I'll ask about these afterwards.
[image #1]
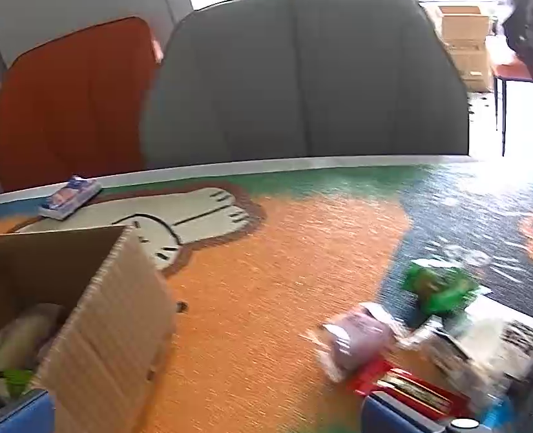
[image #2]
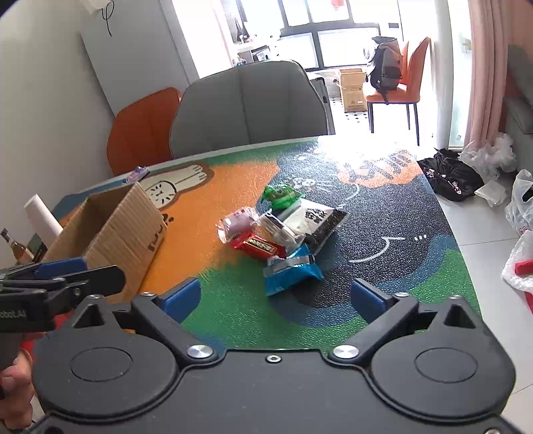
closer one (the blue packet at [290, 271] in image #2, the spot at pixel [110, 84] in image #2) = blue packet at [290, 271] in image #2
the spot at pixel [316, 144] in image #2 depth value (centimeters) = 47.6
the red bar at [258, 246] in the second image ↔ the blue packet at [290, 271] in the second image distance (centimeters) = 5.9
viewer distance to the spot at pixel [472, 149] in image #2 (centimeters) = 126.8
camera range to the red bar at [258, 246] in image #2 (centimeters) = 29.2
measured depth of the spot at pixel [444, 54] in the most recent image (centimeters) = 103.5
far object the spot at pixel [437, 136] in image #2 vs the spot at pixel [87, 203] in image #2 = spot at pixel [437, 136] in image #2
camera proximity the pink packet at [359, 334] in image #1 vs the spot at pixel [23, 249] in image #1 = pink packet at [359, 334] in image #1
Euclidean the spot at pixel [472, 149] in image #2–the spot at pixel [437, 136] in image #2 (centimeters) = 29.2
